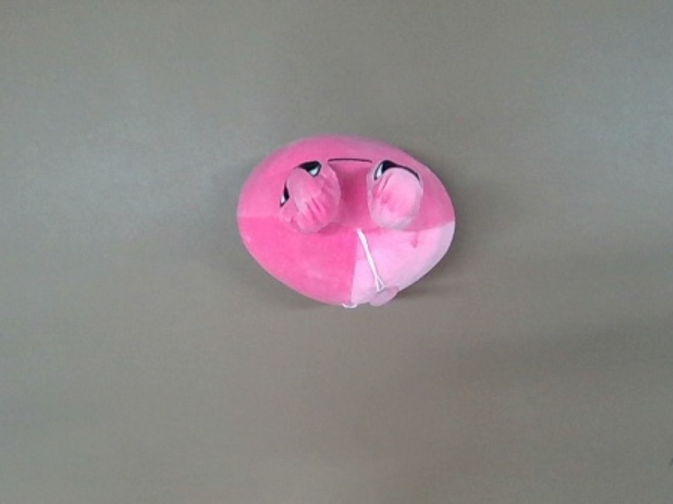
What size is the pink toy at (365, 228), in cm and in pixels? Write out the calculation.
True size ≈ 17.3 cm
Edges: (252, 172), (434, 263)
Size in pixels = √((434 − 252)² + (263 − 172)²) = 203 px
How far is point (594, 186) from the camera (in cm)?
57.7
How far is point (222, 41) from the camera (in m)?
0.558
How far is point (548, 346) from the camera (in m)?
0.611
